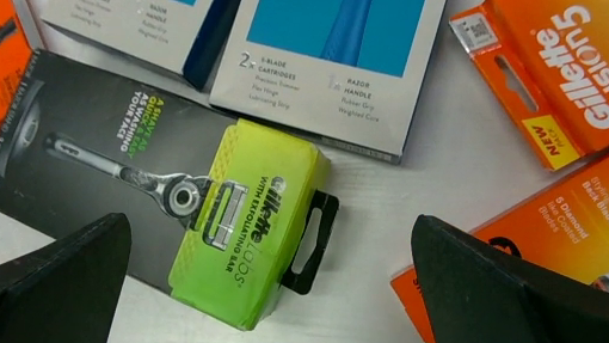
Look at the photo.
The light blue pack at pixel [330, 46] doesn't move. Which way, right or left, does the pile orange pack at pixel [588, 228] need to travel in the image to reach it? left
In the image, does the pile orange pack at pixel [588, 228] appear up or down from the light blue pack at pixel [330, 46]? down
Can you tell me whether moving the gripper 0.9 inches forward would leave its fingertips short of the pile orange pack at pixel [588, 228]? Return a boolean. True
